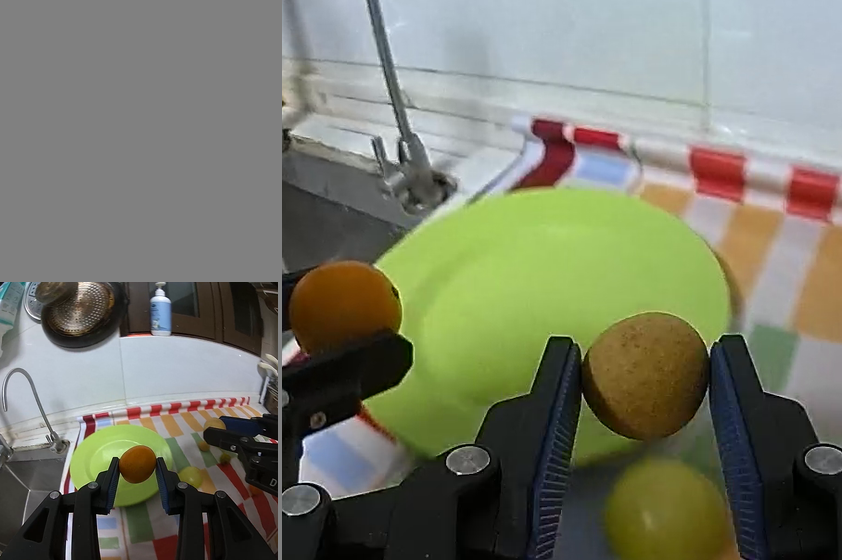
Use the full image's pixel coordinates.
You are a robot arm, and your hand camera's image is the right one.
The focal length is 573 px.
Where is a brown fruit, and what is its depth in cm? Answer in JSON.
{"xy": [647, 389], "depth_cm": 11.1}
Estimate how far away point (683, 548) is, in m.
0.185
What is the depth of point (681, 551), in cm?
18.5
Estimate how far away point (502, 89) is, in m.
0.488
